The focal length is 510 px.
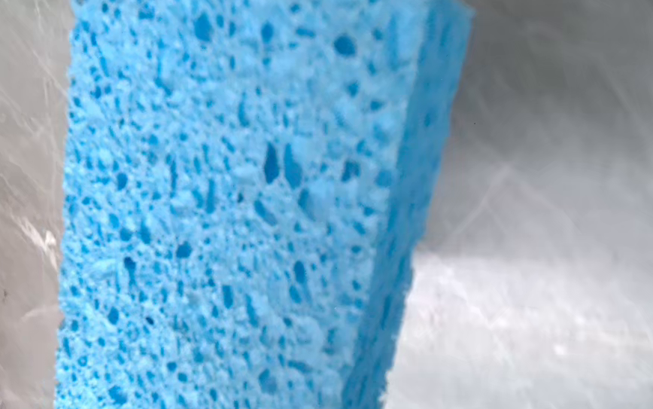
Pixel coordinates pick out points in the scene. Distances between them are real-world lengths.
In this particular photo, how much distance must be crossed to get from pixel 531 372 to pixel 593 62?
0.286ft

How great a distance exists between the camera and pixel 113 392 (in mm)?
101

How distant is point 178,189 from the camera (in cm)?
8.8

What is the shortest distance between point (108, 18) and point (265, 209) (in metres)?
0.050

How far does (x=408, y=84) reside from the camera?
0.067m

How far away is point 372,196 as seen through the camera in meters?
0.070

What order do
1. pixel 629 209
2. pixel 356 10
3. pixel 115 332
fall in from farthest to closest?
pixel 629 209
pixel 115 332
pixel 356 10

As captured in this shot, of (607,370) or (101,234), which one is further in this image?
(607,370)

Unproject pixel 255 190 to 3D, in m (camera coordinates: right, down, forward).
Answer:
(-0.011, -0.002, 0.079)

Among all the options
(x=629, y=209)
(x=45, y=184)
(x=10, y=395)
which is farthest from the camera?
(x=10, y=395)

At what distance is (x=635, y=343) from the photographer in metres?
0.152

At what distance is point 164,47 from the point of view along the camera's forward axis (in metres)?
0.089

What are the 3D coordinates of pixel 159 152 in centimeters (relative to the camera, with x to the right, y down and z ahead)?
(-3.1, -0.9, 9.0)

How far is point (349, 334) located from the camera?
0.072 meters

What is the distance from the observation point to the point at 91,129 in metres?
0.101

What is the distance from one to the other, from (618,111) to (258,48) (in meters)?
0.104

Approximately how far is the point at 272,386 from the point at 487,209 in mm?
99

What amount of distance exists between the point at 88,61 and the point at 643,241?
0.144m

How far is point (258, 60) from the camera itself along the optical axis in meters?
0.078

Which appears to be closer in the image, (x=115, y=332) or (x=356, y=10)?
(x=356, y=10)

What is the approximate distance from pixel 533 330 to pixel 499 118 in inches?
2.44

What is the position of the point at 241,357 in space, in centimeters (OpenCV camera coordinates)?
(-1.4, 2.4, 8.1)

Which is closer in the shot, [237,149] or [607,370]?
[237,149]
